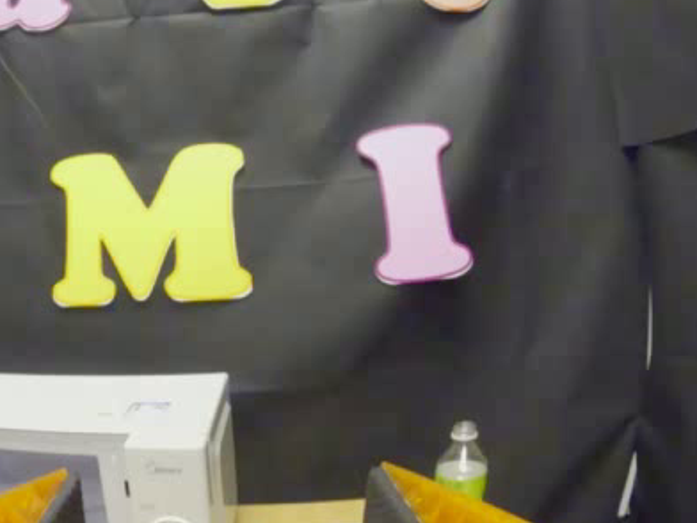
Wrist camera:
Depth of the white microwave at column 111, row 438 from the viewer? Tell me briefly.
Answer:
Around 51.4 cm.
Answer this for the image: the point at column 166, row 436 closer to the camera than the point at column 118, row 177?
Answer:
yes
From the point at column 166, row 436, how far is the point at column 216, row 120? Answer in a sentence.
Answer:
My estimate is 66.7 cm.
Is distance camera to the point at column 216, row 120 smaller than 160 cm?
Answer:
yes
Is distance camera to the point at column 91, row 337 smaller than 44 cm?
Answer:
no
